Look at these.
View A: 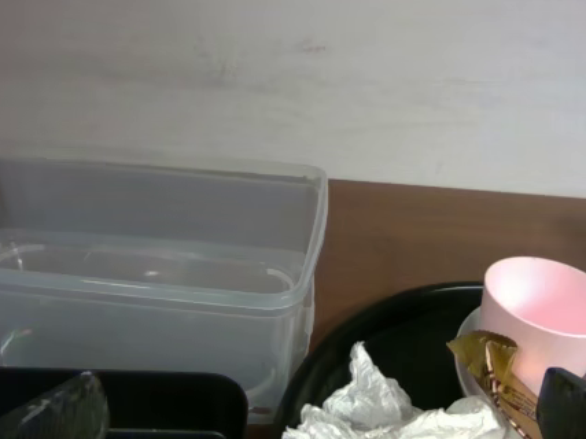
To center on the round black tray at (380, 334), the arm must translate right.
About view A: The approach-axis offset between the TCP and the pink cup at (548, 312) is 19.1 centimeters.
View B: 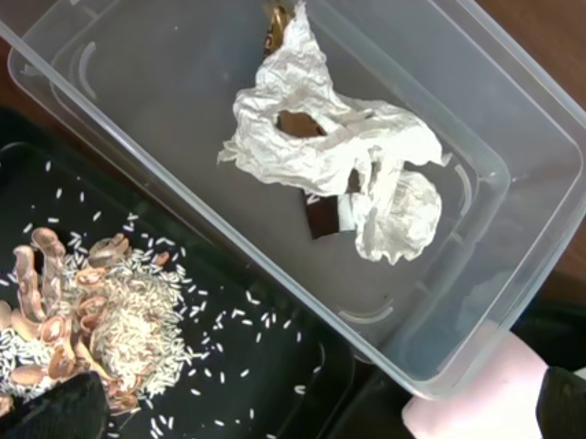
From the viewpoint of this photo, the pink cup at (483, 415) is 26.7 centimeters away.
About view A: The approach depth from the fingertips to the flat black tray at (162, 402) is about 12.2 centimeters.
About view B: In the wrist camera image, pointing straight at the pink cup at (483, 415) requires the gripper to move down.
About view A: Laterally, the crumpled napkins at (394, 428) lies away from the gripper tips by 3.8 centimeters right.
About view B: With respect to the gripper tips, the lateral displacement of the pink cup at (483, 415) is 9.5 centimeters right.
